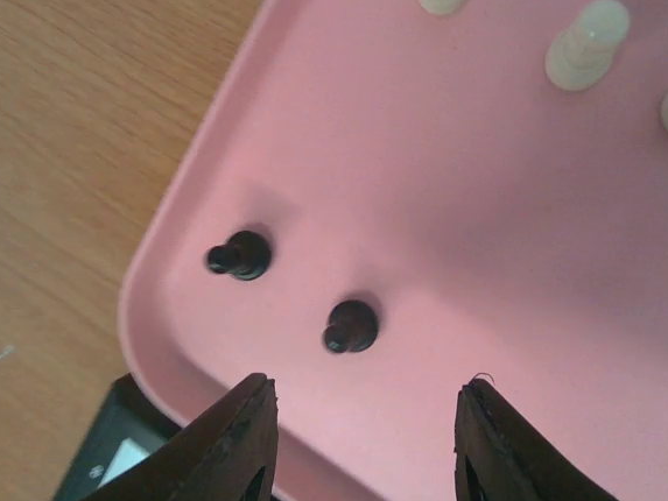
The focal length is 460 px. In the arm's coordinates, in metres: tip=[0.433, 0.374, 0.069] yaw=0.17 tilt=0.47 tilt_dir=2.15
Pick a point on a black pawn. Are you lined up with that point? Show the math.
Black pawn: at (350, 331)
Going straight down, the gripper lands at: (400, 350)
Offset right in the picture ~ -0.012 m
Offset up in the picture ~ 0.009 m
Picture right, in the arm's axes = (cos(yaw), sin(yaw)) = (cos(0.17), sin(0.17)) = (0.986, 0.169)
Picture up, in the arm's axes = (-sin(yaw), cos(yaw)) = (-0.169, 0.986)
Move = offset right * picture right + offset up * picture up = -0.012 * (0.986, 0.169) + 0.009 * (-0.169, 0.986) = (-0.013, 0.007) m
New position = tip + move = (0.433, 0.374) + (-0.013, 0.007) = (0.420, 0.381) m
Length of the move = sqrt((-0.013)**2 + 0.007**2) = 0.015 m
Lined up (within 0.02 m)? 0.015 < 0.02, so yes
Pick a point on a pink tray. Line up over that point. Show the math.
Pink tray: at (540, 241)
Going straight down, the gripper lands at: (400, 350)
Offset right in the picture ~ 0.039 m
Offset up in the picture ~ 0.033 m
Picture right, in the arm's axes = (cos(yaw), sin(yaw)) = (cos(0.17), sin(0.17)) = (0.986, 0.169)
Picture up, in the arm's axes = (-sin(yaw), cos(yaw)) = (-0.169, 0.986)
Move = offset right * picture right + offset up * picture up = 0.039 * (0.986, 0.169) + 0.033 * (-0.169, 0.986) = (0.033, 0.039) m
New position = tip + move = (0.433, 0.374) + (0.033, 0.039) = (0.466, 0.413) m
Length of the move = sqrt(0.033**2 + 0.039**2) = 0.051 m
Lined up before moving (within 0.02 m)? 0.051 >= 0.02, so no
